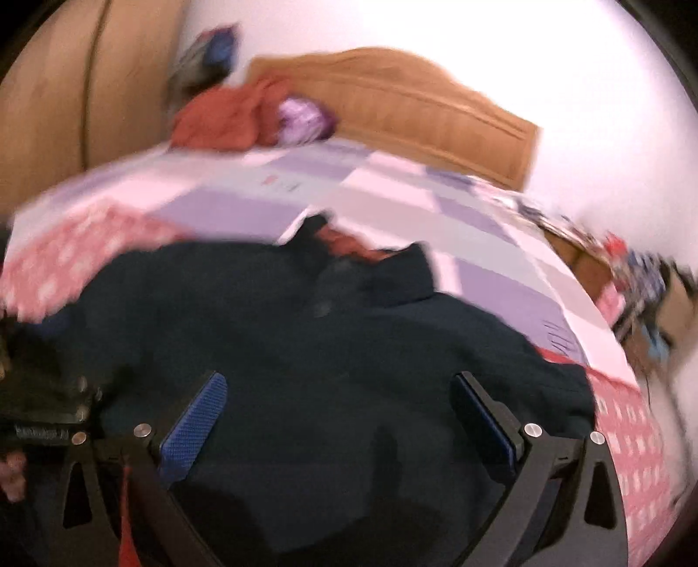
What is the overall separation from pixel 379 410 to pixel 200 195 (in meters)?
0.604

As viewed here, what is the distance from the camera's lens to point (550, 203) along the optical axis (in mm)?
1382

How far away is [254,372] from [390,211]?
0.580m

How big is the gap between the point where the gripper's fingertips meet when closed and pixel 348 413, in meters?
0.073

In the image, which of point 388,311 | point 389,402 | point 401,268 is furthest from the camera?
point 401,268

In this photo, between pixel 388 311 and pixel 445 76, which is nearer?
pixel 388 311

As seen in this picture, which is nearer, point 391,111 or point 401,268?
point 401,268

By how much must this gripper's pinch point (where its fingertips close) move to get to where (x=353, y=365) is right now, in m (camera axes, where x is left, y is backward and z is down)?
(-0.008, -0.094, 0.022)

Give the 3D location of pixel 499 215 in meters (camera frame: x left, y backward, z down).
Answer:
(-0.732, -1.063, -0.376)

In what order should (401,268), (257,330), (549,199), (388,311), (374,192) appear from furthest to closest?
1. (549,199)
2. (374,192)
3. (401,268)
4. (388,311)
5. (257,330)

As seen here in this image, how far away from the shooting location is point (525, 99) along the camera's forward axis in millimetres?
1099

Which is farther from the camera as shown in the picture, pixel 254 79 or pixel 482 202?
pixel 254 79

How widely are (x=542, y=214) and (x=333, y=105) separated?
1516 mm

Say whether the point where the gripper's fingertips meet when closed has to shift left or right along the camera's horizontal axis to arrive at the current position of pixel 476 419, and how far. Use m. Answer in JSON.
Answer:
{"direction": "right", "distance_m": 0.049}

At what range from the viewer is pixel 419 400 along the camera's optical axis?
0.201 m

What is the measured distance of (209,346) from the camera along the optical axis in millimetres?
208

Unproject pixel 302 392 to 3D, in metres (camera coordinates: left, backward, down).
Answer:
(0.030, -0.194, 0.072)

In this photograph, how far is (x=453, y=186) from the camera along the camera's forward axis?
1.253 m

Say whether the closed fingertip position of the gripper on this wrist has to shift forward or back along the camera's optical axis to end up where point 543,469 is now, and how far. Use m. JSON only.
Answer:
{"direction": "back", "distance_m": 0.084}

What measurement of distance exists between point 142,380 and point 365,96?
5.987 ft

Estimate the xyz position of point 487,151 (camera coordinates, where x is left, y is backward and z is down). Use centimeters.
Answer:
(-93.7, -136.4, -93.4)

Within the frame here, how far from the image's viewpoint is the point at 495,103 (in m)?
1.187

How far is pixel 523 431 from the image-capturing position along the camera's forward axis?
6.5 centimetres

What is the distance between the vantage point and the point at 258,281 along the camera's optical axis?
287 mm

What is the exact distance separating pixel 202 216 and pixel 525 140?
74.37 inches

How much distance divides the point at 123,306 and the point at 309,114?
1353 millimetres

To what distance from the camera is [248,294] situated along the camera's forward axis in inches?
10.57
